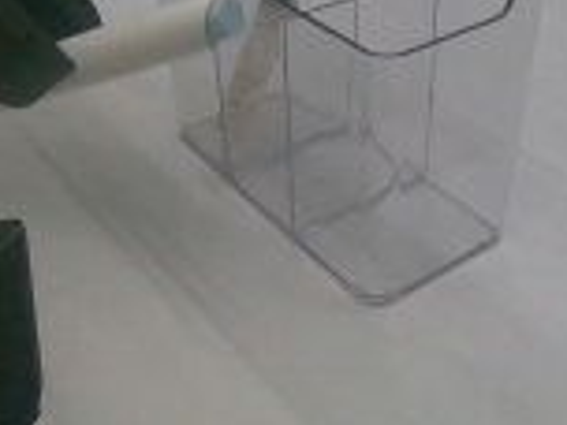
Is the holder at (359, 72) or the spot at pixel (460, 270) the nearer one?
The holder at (359, 72)
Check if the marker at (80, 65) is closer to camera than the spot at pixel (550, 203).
Yep
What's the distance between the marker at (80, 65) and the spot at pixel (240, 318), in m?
0.092 meters
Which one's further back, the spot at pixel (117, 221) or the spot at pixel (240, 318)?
The spot at pixel (117, 221)
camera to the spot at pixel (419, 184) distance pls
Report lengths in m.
0.232 meters
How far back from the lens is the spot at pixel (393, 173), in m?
0.223 meters
